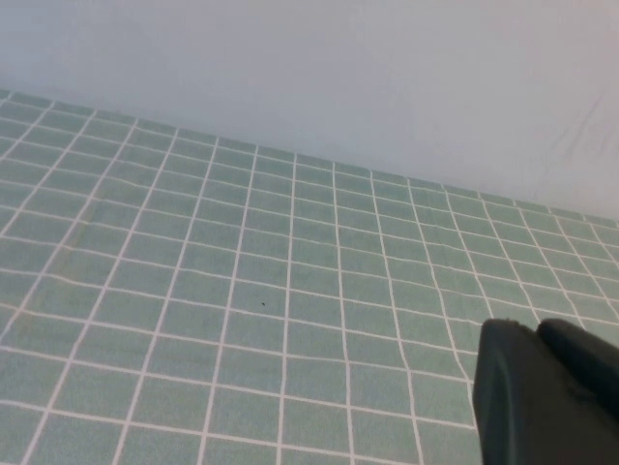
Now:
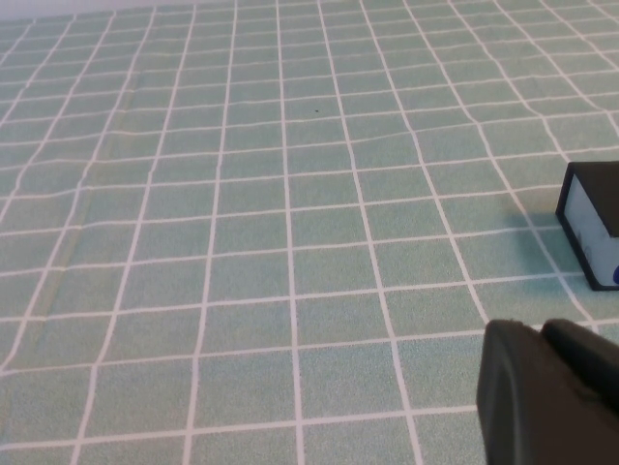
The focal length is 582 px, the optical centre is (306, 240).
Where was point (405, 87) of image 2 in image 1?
[352, 298]
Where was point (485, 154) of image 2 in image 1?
[408, 410]
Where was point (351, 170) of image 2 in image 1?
[279, 394]
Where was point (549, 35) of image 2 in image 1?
[492, 272]
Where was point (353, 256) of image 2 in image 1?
out of view
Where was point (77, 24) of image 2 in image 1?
[53, 116]
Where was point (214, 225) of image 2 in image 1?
[124, 435]
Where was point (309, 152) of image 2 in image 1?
[244, 358]
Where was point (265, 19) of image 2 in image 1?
[240, 169]
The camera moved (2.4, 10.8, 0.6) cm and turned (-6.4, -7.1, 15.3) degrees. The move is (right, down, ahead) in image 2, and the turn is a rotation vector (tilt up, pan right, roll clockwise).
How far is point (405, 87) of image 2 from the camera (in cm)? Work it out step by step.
Match in image 1: (352, 298)
Lens distortion: small
Without the rotation = (352, 298) rotated by (6.4, 7.1, -15.3) degrees = (430, 210)
Disparity in y = 210 − 87 = 123 px
Pixels from centre = 210 − 240 = -30 px
Depth = (focal length × move down − pixels from centre × move ahead) ÷ disparity = (582 × 10.8 − (-30) × 0.6) ÷ 123 = (6285.6 − (-18)) ÷ 123 = 6303.6 ÷ 123 = 51.2 cm
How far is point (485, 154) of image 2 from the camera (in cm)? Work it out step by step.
Match in image 1: (408, 410)
Lens distortion: small
Without the rotation = (408, 410) rotated by (6.4, 7.1, -15.3) degrees = (514, 304)
Disparity in y = 304 − 154 = 150 px
Pixels from centre = 304 − 240 = 64 px
Depth = (focal length × move down − pixels from centre × move ahead) ÷ disparity = (582 × 10.8 − 64 × 0.6) ÷ 150 = (6285.6 − 38.4) ÷ 150 = 6247.2 ÷ 150 = 41.6 cm
